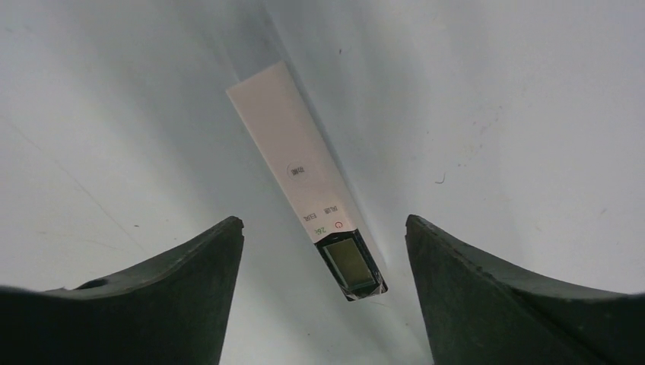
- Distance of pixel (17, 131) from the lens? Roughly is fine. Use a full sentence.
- Along the camera's viewing axis, pixel (17, 131) is 8 inches out.
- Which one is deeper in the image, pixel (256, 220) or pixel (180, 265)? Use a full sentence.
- Given pixel (180, 265) and pixel (256, 220), the farther one from the lens is pixel (256, 220).
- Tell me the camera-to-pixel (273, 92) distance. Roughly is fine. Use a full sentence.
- The camera sees pixel (273, 92) at a depth of 6 inches.
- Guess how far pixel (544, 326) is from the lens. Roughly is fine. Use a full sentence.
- Pixel (544, 326) is at a depth of 2 inches.
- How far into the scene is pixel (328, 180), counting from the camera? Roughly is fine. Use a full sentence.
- From the lens, pixel (328, 180) is about 7 inches away.
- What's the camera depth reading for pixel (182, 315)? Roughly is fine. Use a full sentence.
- Relative to the camera, pixel (182, 315) sits at a depth of 3 inches.
